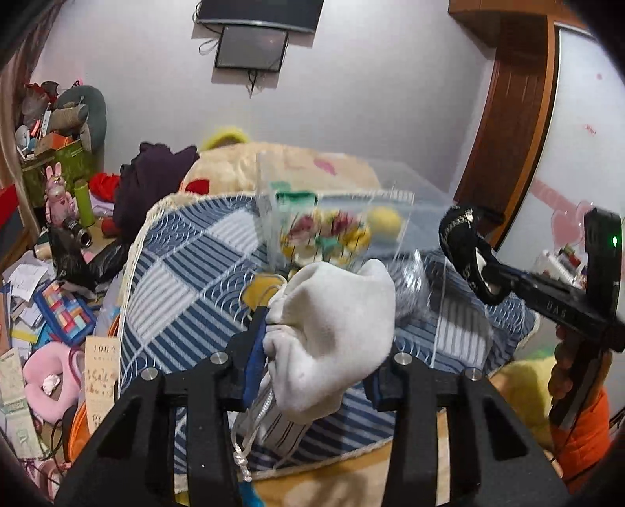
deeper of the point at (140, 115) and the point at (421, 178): the point at (140, 115)
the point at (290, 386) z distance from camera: 8 centimeters
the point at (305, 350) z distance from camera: 9 centimeters
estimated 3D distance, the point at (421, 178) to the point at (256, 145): 64 centimeters
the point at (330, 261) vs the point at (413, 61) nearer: the point at (330, 261)
